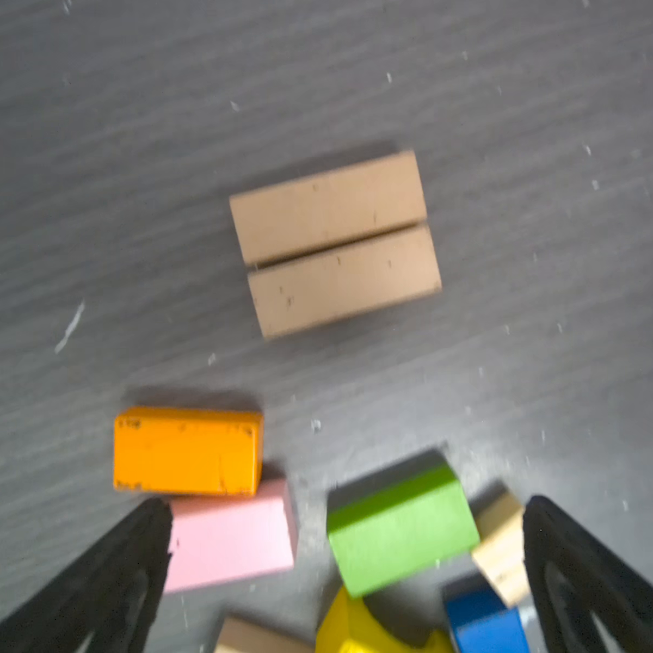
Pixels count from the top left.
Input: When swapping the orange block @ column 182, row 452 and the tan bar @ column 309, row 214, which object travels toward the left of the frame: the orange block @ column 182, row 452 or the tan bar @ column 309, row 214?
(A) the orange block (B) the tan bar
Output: B
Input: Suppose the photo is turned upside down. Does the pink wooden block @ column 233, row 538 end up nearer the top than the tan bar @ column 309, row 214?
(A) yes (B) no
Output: A
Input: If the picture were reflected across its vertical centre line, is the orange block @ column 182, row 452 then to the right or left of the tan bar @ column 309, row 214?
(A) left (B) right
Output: B
